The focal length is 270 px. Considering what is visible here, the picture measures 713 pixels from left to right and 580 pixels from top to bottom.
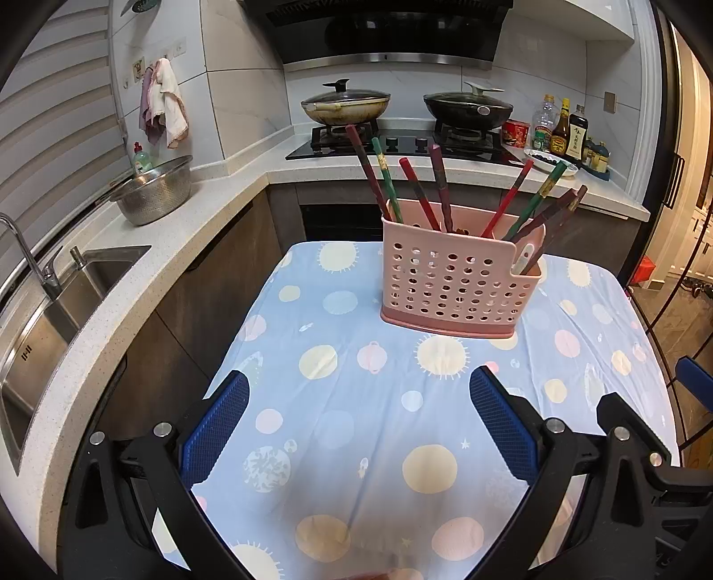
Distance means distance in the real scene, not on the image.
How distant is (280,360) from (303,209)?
59.3cm

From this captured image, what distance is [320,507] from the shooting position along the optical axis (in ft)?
0.625

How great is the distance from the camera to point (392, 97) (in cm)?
97.8

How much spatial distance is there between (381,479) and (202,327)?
48.6 cm

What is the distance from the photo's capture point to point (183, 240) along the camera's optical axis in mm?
454

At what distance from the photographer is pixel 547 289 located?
14.83 inches

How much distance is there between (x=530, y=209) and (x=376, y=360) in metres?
0.230

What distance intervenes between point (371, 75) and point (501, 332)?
1.155 metres

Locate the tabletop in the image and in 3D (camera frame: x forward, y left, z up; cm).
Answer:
(339,446), at (23.7, 1.7, -15.4)

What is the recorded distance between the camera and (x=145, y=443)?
52mm

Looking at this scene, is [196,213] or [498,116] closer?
[196,213]

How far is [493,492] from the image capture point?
18.4 centimetres

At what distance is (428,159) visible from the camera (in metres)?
0.688

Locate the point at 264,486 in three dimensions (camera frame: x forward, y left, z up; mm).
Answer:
(204, 90, -191)

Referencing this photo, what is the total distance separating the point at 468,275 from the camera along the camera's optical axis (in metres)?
0.268

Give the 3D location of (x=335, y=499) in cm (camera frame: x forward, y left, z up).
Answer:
(19.7, 2.0, -19.2)

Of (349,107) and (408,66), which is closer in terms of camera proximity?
(349,107)

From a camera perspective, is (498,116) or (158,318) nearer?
(158,318)
